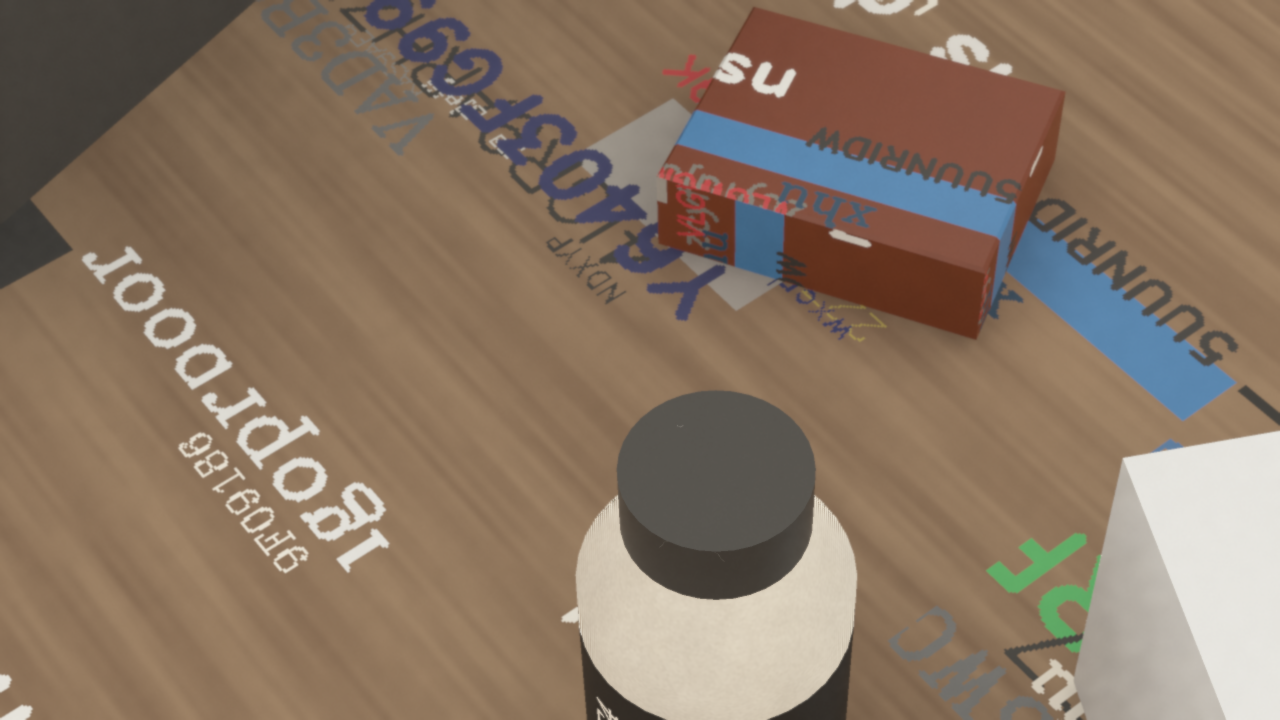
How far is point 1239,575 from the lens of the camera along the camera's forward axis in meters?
0.376

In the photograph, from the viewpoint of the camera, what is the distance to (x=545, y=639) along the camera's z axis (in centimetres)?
45.4

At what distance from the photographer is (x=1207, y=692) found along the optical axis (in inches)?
14.45

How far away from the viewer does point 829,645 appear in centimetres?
37.5

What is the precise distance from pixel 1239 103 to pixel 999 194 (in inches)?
3.13

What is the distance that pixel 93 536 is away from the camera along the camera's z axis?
47.1 cm

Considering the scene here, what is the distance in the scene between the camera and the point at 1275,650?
36.8cm

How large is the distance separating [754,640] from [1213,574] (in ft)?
0.241

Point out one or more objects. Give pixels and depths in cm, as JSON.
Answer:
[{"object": "box", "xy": [860, 170], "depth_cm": 49.6}]

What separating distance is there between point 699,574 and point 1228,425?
0.544 feet

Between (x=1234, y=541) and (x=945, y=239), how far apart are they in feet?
0.397

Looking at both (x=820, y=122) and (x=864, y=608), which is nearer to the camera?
(x=864, y=608)

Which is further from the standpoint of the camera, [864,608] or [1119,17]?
[1119,17]

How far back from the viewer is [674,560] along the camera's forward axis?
0.357m

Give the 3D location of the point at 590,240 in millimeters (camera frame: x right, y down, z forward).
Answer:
(-11, -26, 516)

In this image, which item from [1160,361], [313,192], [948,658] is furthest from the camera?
[313,192]

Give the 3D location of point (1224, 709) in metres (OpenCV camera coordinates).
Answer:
(0.088, 0.053, 0.361)

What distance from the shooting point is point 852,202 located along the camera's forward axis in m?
0.491
